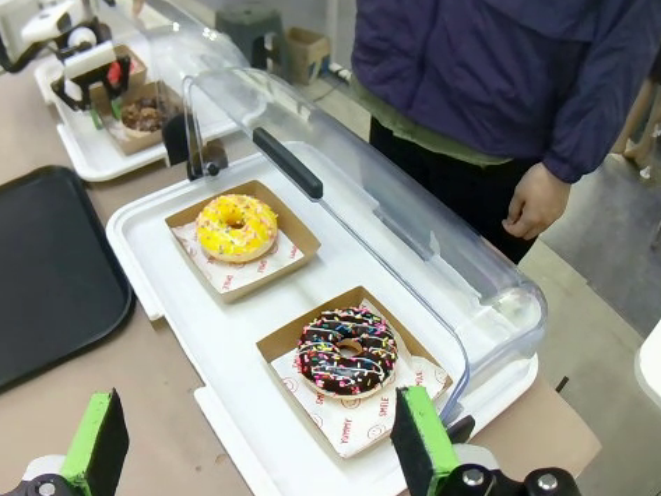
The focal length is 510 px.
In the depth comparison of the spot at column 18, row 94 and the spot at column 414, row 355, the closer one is the spot at column 414, row 355.
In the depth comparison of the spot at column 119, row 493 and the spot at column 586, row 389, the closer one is the spot at column 119, row 493.
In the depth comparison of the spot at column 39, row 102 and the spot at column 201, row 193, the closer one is the spot at column 201, row 193.
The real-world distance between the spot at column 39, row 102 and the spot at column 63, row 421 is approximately 0.664 m.
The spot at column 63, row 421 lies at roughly 0.430 m from the camera.
